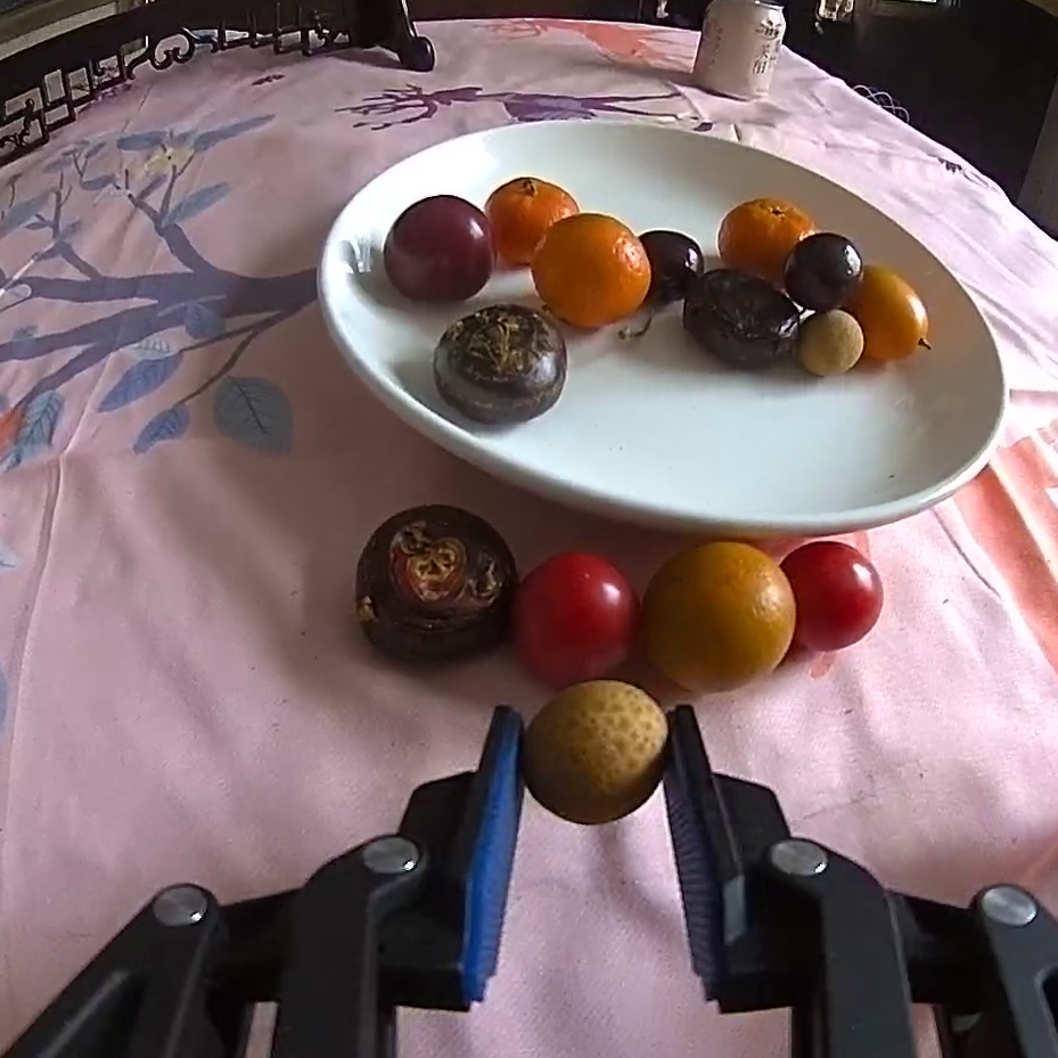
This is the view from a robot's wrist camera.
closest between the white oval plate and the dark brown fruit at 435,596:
The dark brown fruit
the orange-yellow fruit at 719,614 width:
36 mm
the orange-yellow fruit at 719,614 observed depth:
151 mm
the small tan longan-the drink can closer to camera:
The small tan longan
